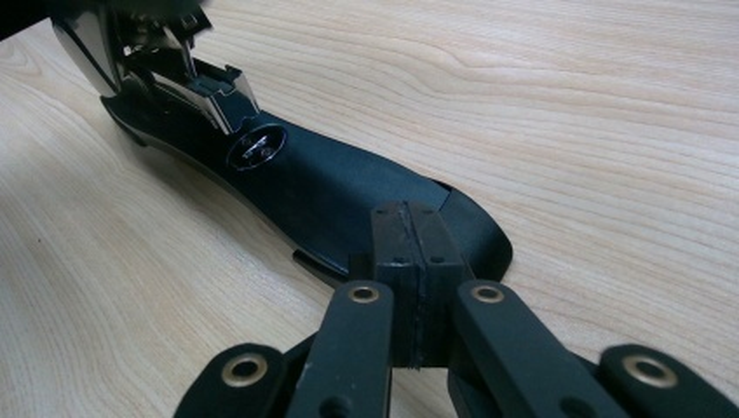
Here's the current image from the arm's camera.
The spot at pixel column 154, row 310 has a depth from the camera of 13.9 centimeters.
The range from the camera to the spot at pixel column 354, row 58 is 22.3 centimeters.
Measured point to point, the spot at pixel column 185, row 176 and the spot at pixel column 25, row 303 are 8.0 centimeters apart.
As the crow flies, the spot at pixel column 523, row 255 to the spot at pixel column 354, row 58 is 15.5 centimeters.
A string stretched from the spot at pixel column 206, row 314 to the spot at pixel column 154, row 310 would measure 2.2 centimeters.
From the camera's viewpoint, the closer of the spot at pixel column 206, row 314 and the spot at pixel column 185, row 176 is the spot at pixel column 206, row 314.
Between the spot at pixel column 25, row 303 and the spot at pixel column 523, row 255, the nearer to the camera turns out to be the spot at pixel column 523, row 255.
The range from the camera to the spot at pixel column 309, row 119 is 19.4 centimeters.
